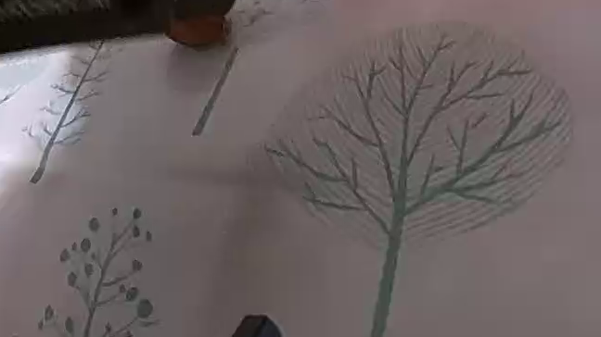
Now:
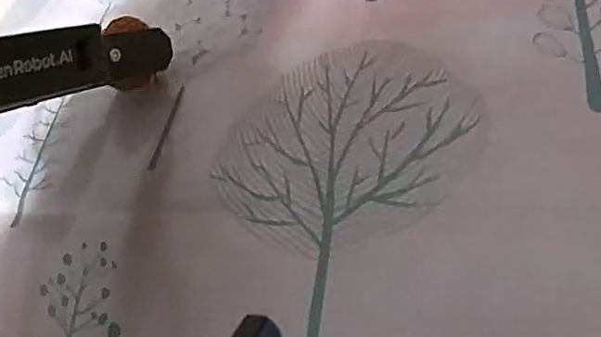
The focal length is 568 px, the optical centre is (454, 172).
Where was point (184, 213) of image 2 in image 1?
[233, 186]
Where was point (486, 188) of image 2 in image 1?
[571, 190]
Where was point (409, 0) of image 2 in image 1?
out of view
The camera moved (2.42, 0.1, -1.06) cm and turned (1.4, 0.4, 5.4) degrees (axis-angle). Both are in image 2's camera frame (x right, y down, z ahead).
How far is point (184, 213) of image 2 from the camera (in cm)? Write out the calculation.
Same point in image 1: (233, 186)
Lens distortion: too large to triangulate
Depth by eye ~ 19.0 cm
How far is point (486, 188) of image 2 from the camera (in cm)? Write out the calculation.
Same point in image 1: (571, 190)
Lens distortion: small
With the camera's turn undone = (571, 190) rotated by (-1.4, -0.4, -5.4) degrees = (569, 193)
Parallax in x = 569 - 486 = 83 px
Pixels from centre = 569 - 454 = 115 px
Depth = (focal length * move right - pixels from centre * move ahead) / parallax = (568 * 2.42 - 115 * (-1.06)) / 83 = (1374.56 - (-121.9)) / 83 = 1496.46 / 83 = 18.0 cm
